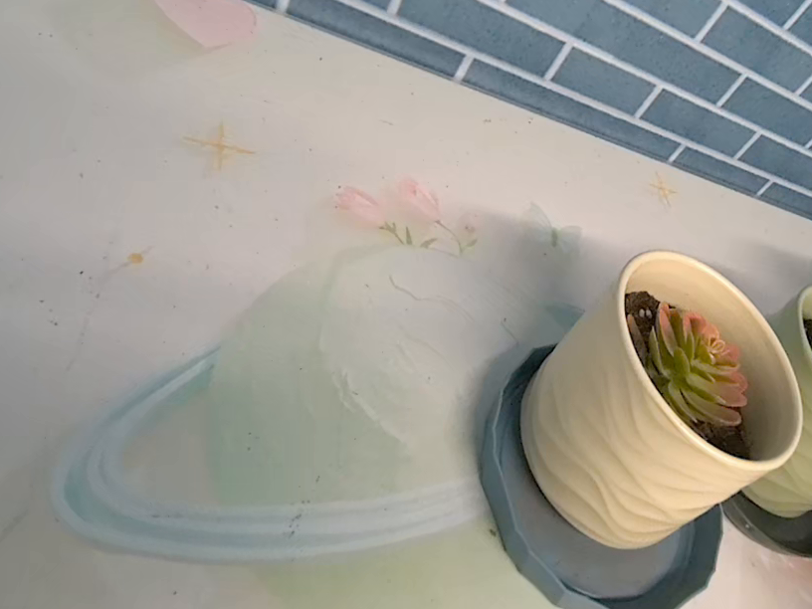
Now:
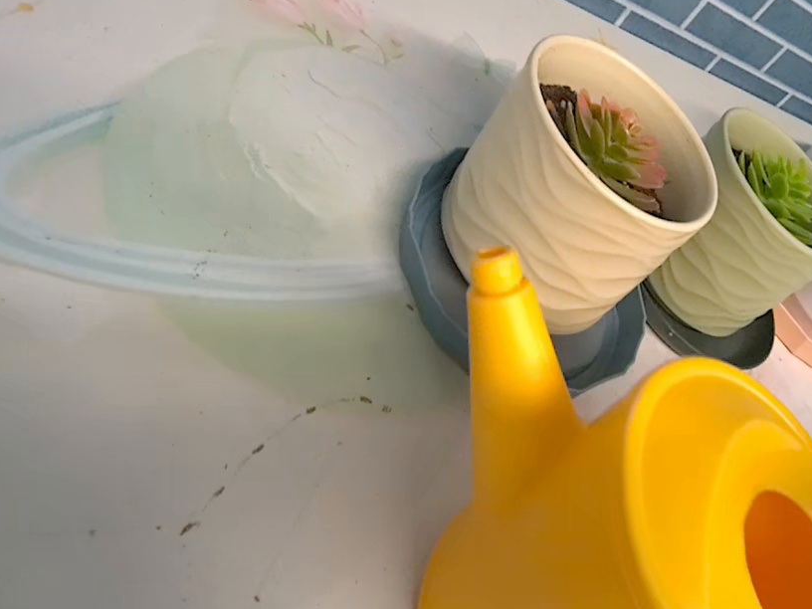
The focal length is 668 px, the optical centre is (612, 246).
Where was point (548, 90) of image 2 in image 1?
[629, 300]
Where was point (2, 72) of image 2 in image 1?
[115, 333]
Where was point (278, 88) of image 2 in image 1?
[362, 301]
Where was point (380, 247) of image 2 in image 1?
[461, 466]
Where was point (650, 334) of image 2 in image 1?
[728, 527]
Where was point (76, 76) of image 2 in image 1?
[180, 325]
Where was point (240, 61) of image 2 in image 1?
[327, 278]
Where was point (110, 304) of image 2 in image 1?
[213, 583]
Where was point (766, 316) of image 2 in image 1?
out of view
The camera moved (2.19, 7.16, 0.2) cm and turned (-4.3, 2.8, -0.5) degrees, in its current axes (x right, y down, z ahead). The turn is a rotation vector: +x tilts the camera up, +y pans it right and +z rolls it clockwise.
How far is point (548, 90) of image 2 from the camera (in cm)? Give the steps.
Same point in image 1: (629, 300)
Lens distortion: small, but non-square pixels can throw off triangulation
Depth ≈ 31.2 cm
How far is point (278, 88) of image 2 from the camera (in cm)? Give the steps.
Same point in image 1: (362, 301)
Lens distortion: small, but non-square pixels can throw off triangulation
Depth ≈ 32.3 cm
